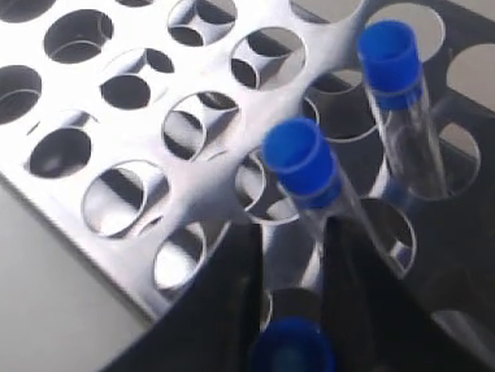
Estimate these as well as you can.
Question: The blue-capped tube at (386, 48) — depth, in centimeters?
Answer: 13 centimeters, roughly.

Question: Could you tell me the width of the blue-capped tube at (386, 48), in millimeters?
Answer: It's about 12 millimeters across.

